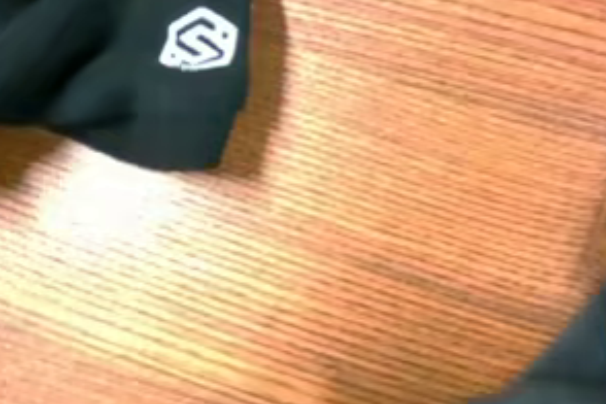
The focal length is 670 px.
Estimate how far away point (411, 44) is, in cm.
17.9
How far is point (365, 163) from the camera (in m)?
0.184
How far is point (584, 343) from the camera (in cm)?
18.4
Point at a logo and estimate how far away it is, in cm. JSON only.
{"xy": [200, 34], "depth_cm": 16.3}
